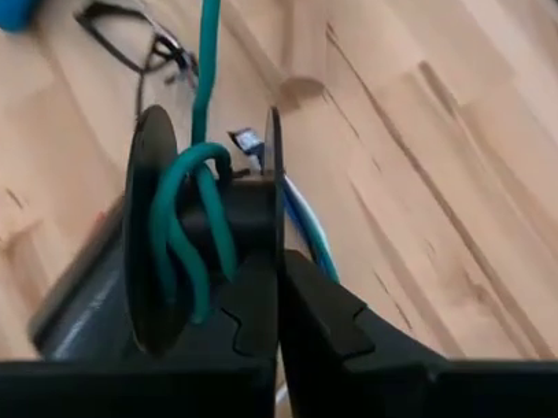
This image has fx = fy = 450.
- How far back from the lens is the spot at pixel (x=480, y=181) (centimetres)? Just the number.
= 28.8
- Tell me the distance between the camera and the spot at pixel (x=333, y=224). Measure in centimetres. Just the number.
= 27.9
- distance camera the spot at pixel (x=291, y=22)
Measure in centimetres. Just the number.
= 27.3
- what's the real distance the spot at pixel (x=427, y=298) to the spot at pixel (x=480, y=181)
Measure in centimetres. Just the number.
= 8.0
